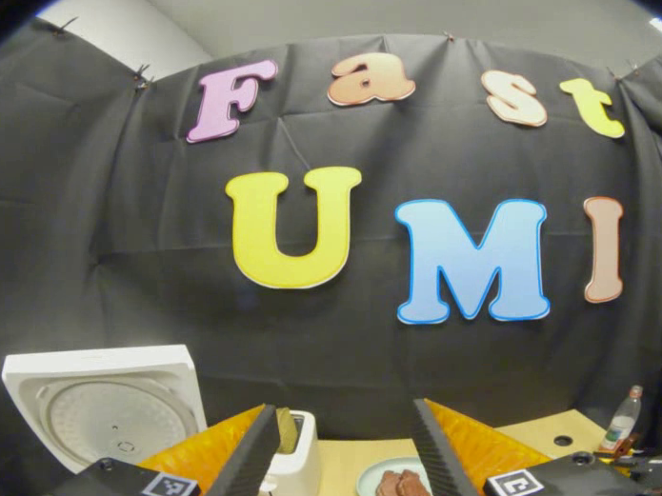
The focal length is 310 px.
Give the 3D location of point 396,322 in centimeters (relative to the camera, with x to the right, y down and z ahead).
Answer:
(15.4, 19.6, 68.1)

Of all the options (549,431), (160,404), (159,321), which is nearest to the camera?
(160,404)

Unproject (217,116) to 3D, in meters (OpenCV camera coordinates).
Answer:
(-0.368, -0.494, 0.863)

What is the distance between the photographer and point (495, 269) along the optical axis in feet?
2.030

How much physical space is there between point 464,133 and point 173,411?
86.8 centimetres

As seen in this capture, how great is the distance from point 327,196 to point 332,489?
0.790 metres

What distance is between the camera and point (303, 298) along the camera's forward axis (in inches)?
28.46

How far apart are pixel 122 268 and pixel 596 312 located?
1389 millimetres

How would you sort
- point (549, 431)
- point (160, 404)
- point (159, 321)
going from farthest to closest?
1. point (159, 321)
2. point (549, 431)
3. point (160, 404)

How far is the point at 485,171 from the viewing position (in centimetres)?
65.2

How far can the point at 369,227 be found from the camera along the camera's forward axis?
71.6cm

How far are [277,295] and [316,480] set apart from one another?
1.673 feet

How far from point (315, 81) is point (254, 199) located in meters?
0.470

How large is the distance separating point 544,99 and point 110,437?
124.4 cm

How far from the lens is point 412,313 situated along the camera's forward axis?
0.669 metres

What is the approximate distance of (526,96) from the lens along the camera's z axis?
0.639 metres

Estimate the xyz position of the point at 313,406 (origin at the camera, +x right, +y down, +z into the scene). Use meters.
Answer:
(-0.048, 0.464, 0.692)

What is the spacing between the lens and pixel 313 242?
2.479 feet

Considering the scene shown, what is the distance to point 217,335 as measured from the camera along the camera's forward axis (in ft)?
2.448

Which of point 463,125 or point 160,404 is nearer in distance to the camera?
point 160,404

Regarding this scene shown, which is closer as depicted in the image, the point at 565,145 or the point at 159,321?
the point at 565,145

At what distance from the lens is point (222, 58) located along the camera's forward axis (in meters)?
0.914
